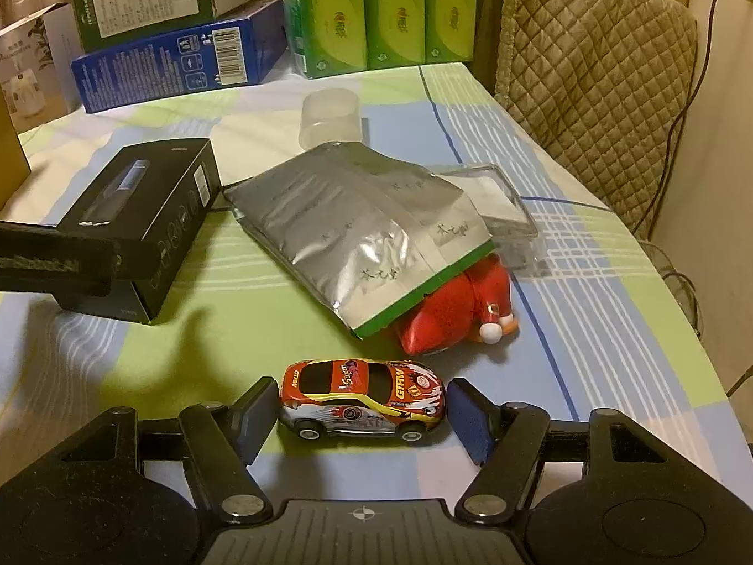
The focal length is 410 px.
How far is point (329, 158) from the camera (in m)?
0.219
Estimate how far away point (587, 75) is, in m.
0.537
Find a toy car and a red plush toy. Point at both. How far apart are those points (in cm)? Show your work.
Toy car: pixel (362, 406), depth ~ 12.9 cm
Red plush toy: pixel (453, 314), depth ~ 16.6 cm
Difference across the image ~ 4.6 cm
Depth difference = 16.6 - 12.9 = 3.7 cm
Total distance = sqrt(difference across the image**2 + depth difference**2) = sqrt(4.6**2 + 3.7**2) = 5.9 cm
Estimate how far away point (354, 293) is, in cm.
15.6
